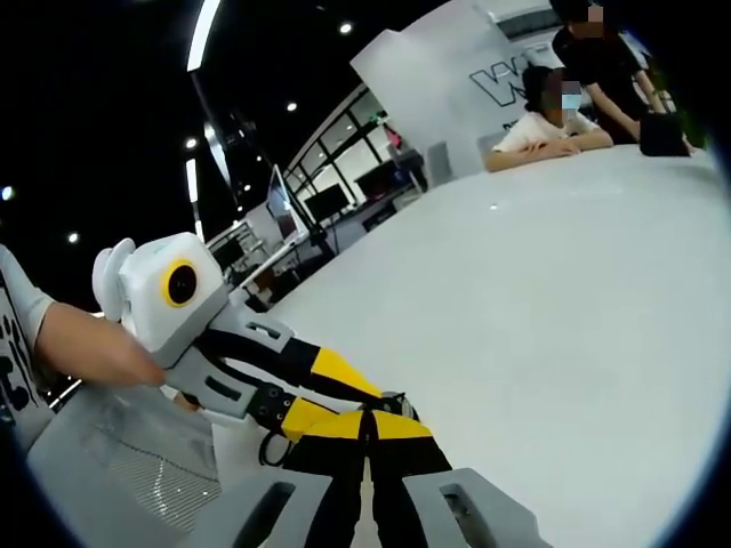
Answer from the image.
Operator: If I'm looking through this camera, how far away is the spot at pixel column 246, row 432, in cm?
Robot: 19.8 centimeters
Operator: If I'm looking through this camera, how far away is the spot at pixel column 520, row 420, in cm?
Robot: 9.8 centimeters
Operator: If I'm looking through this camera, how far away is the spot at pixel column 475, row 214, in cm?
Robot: 41.7 centimeters
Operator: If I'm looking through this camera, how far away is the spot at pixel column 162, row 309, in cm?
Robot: 9.2 centimeters
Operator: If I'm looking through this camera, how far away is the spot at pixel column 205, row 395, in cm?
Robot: 10.5 centimeters
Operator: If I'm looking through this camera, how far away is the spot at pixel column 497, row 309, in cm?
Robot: 18.3 centimeters
